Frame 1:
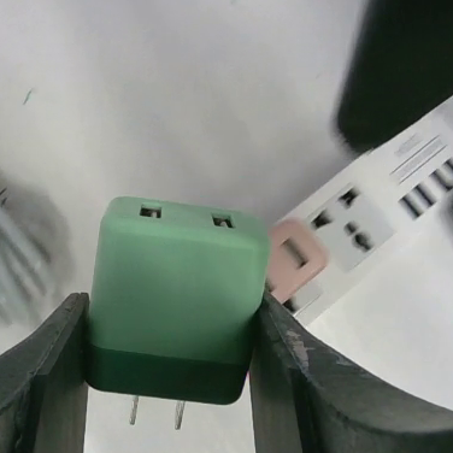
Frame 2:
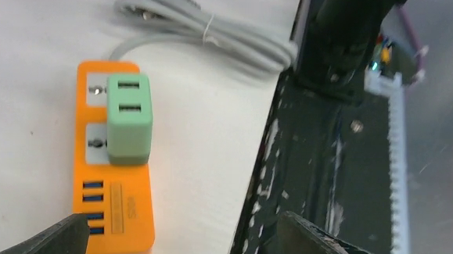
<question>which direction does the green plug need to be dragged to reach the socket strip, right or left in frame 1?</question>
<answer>right</answer>
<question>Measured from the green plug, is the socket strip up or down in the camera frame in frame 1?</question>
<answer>up</answer>
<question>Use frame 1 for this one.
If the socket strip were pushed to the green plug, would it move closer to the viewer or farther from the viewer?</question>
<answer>closer</answer>
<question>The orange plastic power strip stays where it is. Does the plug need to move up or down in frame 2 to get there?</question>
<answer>down</answer>
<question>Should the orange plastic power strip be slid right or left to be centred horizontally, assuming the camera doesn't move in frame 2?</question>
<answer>right</answer>
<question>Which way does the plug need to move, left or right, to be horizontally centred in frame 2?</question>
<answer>right</answer>
